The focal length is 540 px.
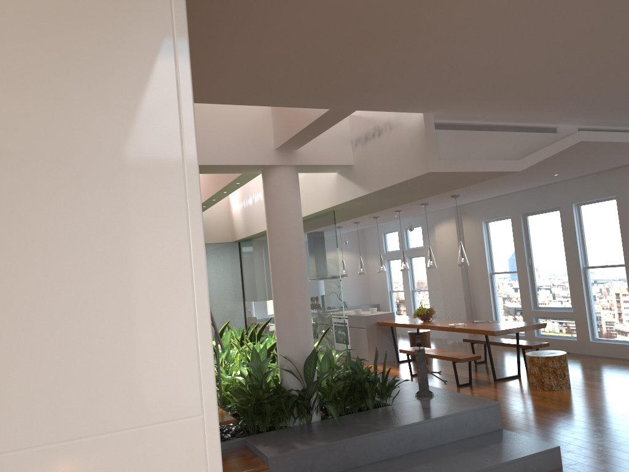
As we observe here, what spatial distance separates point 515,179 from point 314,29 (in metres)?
4.74

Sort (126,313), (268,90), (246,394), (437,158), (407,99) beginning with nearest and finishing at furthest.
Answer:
(126,313) → (268,90) → (407,99) → (437,158) → (246,394)

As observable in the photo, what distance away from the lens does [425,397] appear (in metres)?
5.06

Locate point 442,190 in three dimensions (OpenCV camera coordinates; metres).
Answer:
(1.18, -0.42, 5.02)

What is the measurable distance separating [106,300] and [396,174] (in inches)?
139

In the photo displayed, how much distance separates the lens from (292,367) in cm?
463

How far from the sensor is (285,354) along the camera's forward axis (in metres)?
4.65

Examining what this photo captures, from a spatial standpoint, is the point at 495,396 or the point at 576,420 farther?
the point at 495,396

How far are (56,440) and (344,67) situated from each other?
245 cm

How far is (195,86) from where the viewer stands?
3.05m

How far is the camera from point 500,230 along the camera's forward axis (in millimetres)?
10093

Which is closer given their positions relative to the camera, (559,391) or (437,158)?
(437,158)

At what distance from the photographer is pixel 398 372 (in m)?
8.40

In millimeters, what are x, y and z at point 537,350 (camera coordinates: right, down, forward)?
(3111, 1592, 7611)

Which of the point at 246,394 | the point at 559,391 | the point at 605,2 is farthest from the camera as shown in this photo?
the point at 559,391

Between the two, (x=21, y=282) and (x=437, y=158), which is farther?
(x=437, y=158)

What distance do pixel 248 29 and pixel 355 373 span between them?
338 cm

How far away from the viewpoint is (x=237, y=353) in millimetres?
6515

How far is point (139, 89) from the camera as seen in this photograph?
44.8 inches

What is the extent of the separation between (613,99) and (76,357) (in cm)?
429

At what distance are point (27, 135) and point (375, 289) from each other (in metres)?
13.3

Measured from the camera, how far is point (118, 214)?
3.59 ft

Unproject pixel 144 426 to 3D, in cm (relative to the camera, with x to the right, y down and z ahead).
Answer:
(-34, 37, 107)
